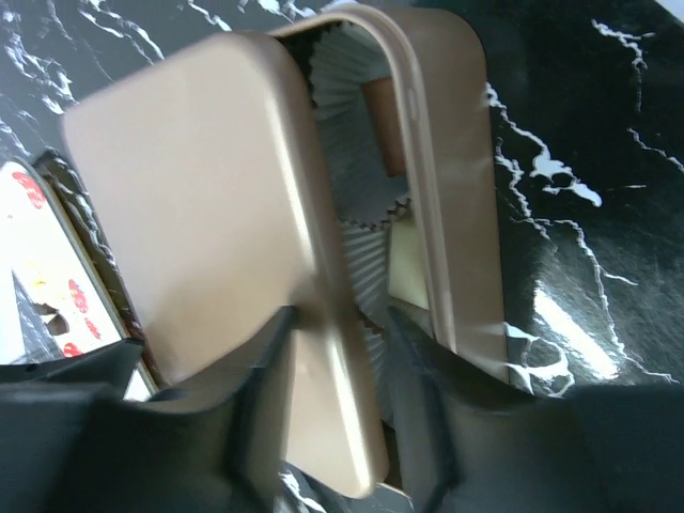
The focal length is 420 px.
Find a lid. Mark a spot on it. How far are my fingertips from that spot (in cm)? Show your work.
Where the fingertips would meet: at (341, 315), depth ≈ 14.9 cm
Lid: at (198, 157), depth ≈ 14.7 cm
Ahead = object depth − fingertip depth = 14.7 − 14.9 = -0.2 cm
Right of the fingertips ≈ -5.0 cm
Down from the fingertips ≈ -5.6 cm
Distance = √(ahead² + right² + down²) = √((-0.2)² + (-5.0)² + (-5.6)²) = 7.5 cm
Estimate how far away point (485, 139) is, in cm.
15.1
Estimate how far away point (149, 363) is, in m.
0.447
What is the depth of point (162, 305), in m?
0.216
